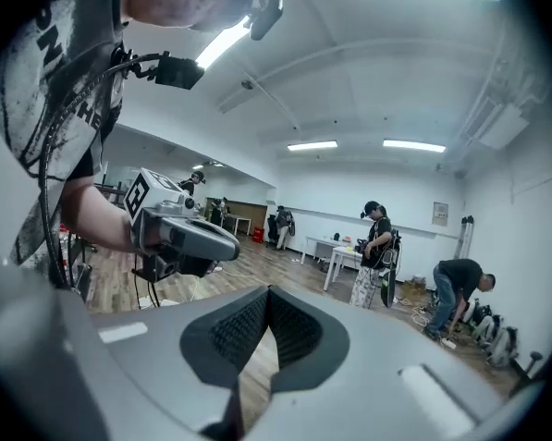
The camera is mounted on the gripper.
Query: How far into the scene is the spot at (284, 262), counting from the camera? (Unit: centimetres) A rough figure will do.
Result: ~397cm.
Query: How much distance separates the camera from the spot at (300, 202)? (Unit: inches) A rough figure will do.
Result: ~188in.
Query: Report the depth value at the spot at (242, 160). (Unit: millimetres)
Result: ~4072mm.
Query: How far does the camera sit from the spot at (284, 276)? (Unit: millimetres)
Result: ~2936mm.
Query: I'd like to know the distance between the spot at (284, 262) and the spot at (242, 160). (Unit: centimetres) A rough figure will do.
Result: ~335cm.
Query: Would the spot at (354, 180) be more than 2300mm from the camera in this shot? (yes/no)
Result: Yes.
